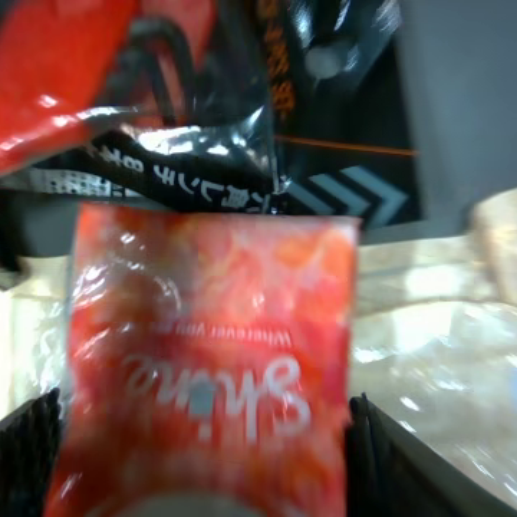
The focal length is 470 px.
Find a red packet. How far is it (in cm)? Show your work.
Location: (208, 417)
Opposite edges: (70, 360), (347, 373)
Size in pixels = sqrt((347 - 70)^2 + (373 - 360)^2) = 277 px
Real size ≈ 4.8 cm
Distance from the camera = focal length * real size / size in pixels = 470 * 4.8 / 277 = 8.1 cm
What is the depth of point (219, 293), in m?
0.082
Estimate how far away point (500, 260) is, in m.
0.101
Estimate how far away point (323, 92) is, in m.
0.102
